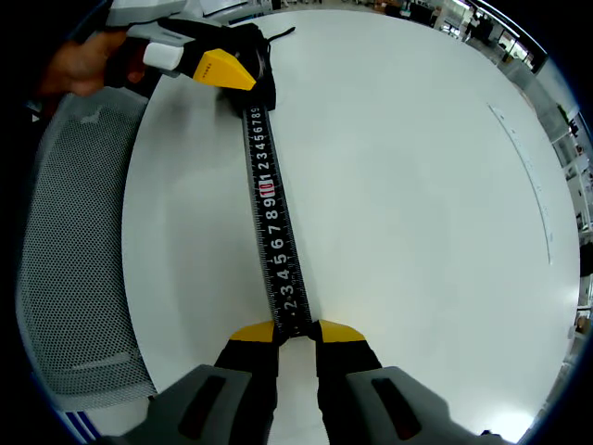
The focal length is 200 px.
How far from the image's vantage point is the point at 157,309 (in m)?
0.132

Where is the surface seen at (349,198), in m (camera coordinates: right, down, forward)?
(0.038, -0.023, 0.142)

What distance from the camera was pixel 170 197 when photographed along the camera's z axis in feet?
0.502

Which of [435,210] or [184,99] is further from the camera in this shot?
[184,99]

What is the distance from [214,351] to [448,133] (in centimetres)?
31.4

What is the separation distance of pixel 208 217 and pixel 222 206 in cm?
1.6

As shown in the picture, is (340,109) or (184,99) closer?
(340,109)

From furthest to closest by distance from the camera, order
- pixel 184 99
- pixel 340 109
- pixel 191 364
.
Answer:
pixel 184 99 → pixel 340 109 → pixel 191 364

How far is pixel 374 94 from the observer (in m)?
0.165

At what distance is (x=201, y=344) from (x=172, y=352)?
39 mm

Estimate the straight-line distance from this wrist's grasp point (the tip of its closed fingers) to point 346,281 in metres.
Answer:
0.039

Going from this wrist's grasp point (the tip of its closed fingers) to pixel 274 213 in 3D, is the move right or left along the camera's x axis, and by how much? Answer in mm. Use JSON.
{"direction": "left", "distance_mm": 20}

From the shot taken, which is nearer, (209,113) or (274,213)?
(274,213)

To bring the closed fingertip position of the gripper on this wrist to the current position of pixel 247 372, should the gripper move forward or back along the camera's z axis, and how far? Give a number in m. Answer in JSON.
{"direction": "back", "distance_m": 0.066}

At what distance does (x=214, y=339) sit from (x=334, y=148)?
183mm

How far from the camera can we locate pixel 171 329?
128 millimetres

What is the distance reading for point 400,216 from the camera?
0.136m

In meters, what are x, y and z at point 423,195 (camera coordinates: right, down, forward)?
(0.105, -0.029, 0.139)

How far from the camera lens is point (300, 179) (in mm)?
147

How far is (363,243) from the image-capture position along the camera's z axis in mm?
134

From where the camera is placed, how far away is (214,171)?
15.5 cm

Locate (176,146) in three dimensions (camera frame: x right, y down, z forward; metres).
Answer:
(-0.132, -0.090, 0.167)

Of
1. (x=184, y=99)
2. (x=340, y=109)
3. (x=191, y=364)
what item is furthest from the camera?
(x=184, y=99)

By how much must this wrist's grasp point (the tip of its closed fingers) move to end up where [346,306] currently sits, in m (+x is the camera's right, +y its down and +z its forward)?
(0.029, -0.009, 0.001)

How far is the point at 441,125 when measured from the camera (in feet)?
0.505

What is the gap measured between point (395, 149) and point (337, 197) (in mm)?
74

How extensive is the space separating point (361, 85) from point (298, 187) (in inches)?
5.93
